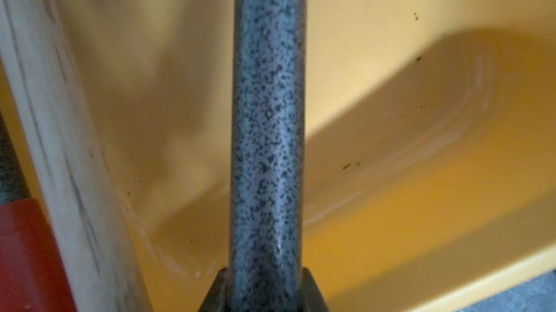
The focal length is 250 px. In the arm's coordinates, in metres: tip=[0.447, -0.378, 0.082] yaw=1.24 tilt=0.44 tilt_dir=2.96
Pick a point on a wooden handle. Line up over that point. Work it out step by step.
Wooden handle: at (59, 123)
Going straight down, the gripper lands at: (262, 288)
Error right in the picture ≈ -0.067 m
Error up in the picture ≈ 0.059 m
Picture right, in the arm's axes = (cos(yaw), sin(yaw)) = (cos(1.24), sin(1.24)) = (0.325, 0.946)
Picture up, in the arm's axes = (-sin(yaw), cos(yaw)) = (-0.946, 0.325)
Move = error right × picture right + error up × picture up = -0.067 × (0.325, 0.946) + 0.059 × (-0.946, 0.325) = (-0.078, -0.044) m
New position = tip + move = (0.447, -0.378) + (-0.078, -0.044) = (0.369, -0.422) m
Length of the move = √((-0.078)² + (-0.044)²) = 0.090 m
Already lined up (within 0.02 m)? 0.090 ≥ 0.02, so no
